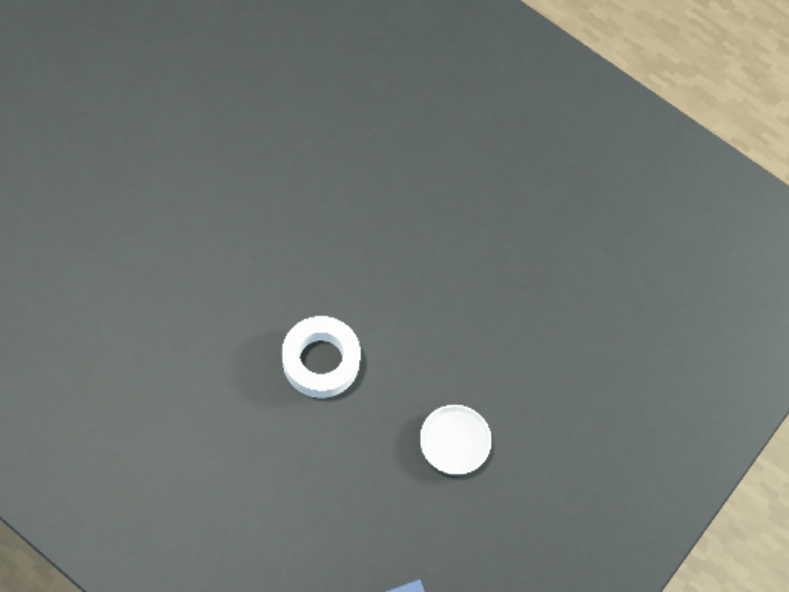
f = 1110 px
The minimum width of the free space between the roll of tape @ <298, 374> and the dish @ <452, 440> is 60 mm.
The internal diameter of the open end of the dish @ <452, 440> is 48 mm.
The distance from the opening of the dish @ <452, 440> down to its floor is 7 mm.
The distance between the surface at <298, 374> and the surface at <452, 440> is 119 mm.
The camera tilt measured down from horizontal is 68°.
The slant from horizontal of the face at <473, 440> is 0°.
